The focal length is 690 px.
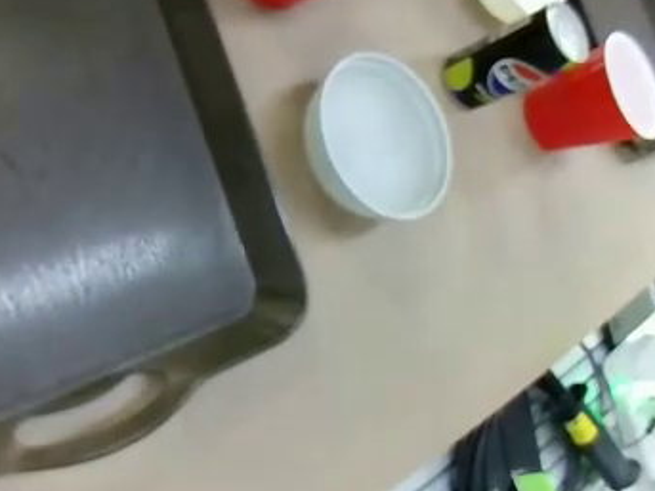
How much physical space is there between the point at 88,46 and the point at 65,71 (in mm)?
22

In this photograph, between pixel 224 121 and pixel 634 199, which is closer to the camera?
pixel 224 121

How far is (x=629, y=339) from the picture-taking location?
0.950 meters

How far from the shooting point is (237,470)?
406mm

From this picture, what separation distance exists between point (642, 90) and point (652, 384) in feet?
1.640

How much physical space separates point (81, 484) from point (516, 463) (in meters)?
0.541

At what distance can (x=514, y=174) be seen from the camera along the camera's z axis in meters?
0.607

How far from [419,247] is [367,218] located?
0.176 ft

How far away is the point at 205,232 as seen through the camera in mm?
403

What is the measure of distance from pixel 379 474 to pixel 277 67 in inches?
11.43

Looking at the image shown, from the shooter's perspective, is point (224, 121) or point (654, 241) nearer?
point (224, 121)

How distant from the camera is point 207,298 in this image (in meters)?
0.397

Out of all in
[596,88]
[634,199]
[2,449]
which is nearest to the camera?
[2,449]

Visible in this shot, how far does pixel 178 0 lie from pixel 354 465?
324 millimetres

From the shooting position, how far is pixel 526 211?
60.7 cm

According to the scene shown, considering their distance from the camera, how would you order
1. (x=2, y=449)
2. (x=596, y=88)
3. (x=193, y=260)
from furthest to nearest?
(x=596, y=88)
(x=193, y=260)
(x=2, y=449)

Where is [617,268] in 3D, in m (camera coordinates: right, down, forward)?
(0.310, 0.024, 0.697)

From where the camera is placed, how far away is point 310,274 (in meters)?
0.457

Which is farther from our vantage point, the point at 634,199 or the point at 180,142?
the point at 634,199

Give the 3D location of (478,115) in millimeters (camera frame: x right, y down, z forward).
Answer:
(132, -113, 588)

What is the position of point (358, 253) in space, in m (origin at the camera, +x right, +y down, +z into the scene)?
(0.022, 0.005, 0.485)

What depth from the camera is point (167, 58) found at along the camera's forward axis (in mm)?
403

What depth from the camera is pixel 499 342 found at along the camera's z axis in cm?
55.9
